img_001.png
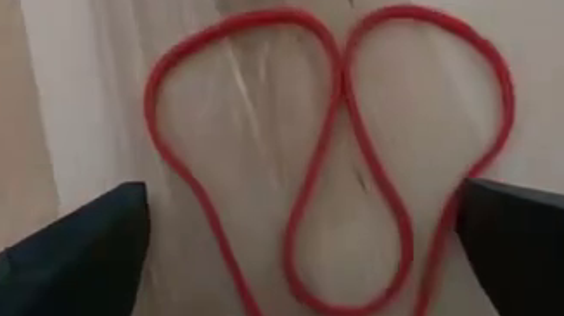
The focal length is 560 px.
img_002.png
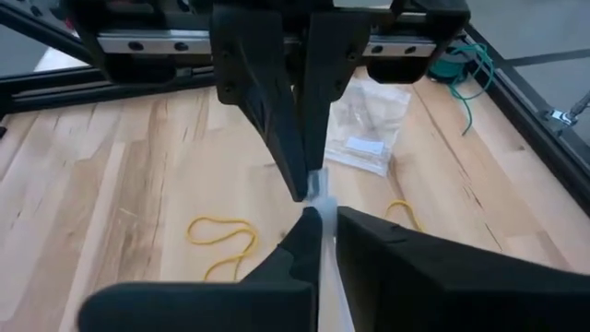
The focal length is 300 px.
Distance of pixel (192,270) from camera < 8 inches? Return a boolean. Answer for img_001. True
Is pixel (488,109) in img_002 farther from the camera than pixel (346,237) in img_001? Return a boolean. True
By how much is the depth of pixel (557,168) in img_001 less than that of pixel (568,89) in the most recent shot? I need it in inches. 54.0 inches
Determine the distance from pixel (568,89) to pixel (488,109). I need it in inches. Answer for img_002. About 61.6 inches
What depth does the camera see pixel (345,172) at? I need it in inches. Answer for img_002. About 14.2 inches
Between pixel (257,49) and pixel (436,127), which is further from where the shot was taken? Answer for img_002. Pixel (436,127)
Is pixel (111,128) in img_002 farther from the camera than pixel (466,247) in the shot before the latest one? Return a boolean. True
